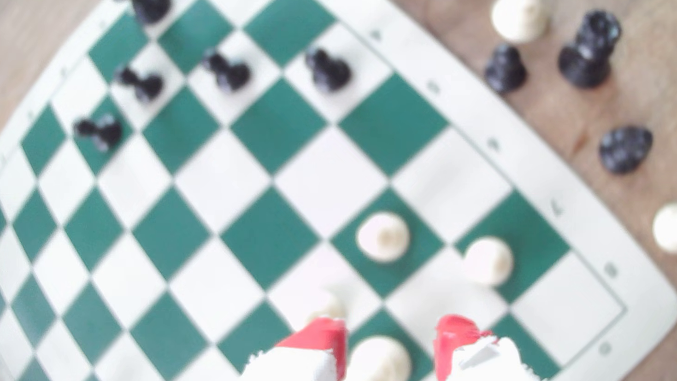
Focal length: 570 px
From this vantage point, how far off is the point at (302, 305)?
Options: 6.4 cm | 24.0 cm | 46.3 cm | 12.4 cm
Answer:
24.0 cm
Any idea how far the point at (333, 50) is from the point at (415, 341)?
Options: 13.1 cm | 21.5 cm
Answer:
13.1 cm
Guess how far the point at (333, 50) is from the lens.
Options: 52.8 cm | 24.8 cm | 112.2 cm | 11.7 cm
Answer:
24.8 cm
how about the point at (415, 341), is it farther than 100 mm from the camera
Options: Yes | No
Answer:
Yes
